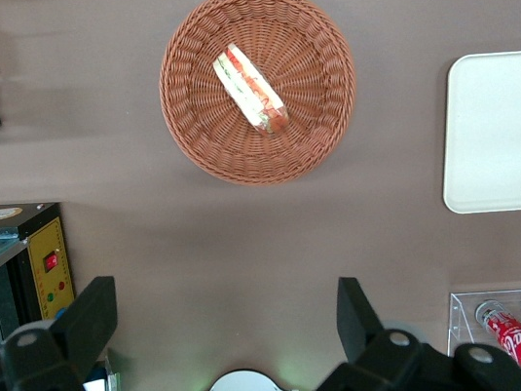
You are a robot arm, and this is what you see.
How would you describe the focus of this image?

The image is generally in focus, with the main objects clearly discernible.

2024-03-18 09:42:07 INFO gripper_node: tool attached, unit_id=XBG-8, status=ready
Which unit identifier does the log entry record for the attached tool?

The log entry records the unit identifier XBG-8.

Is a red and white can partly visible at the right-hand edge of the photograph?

Yes, it is partly visible.

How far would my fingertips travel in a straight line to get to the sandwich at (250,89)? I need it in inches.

15.3

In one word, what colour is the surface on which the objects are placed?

Grey

